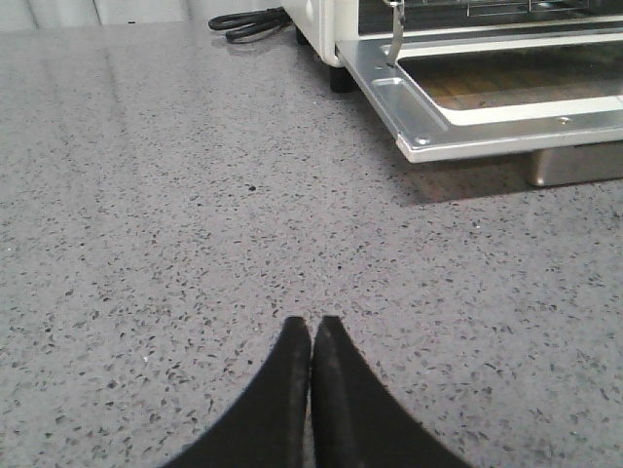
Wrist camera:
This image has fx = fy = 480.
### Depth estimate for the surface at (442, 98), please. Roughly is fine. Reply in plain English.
Looks like 36 cm.

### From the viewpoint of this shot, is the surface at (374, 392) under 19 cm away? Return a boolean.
True

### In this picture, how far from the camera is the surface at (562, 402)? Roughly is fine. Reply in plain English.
About 15 cm from the camera.

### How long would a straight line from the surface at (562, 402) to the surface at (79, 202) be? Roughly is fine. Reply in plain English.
Around 24 cm.

